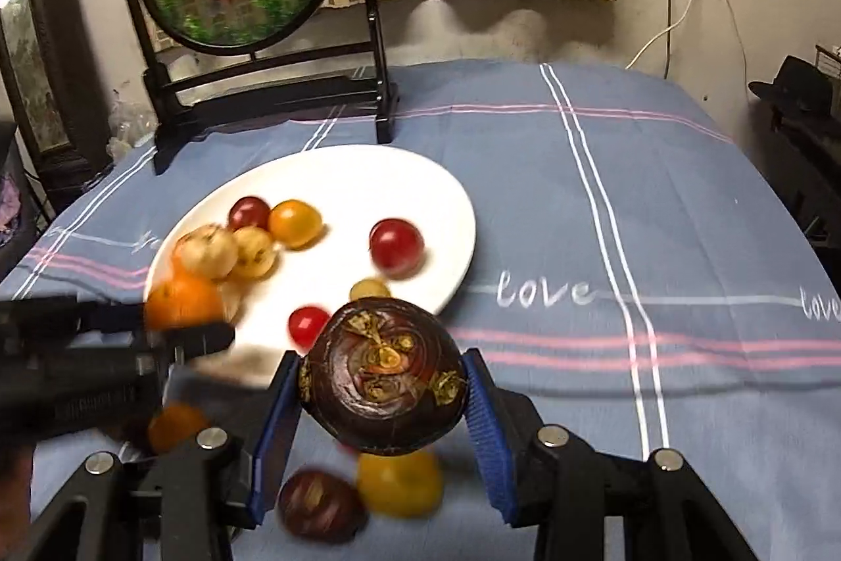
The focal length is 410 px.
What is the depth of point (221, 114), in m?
0.534
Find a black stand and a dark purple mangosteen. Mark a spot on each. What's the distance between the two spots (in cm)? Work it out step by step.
Black stand: pixel (276, 93), depth ≈ 50.9 cm
Dark purple mangosteen: pixel (384, 378), depth ≈ 9.9 cm
Offset in the image plane ≈ 29.6 cm
Depth offset = 50.9 − 9.9 = 41.0 cm
Straight-line distance = √(offset in the image plane² + depth offset²) = √(29.6² + 41.0²) = 50.6 cm
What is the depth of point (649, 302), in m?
0.221
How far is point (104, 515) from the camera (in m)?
0.046
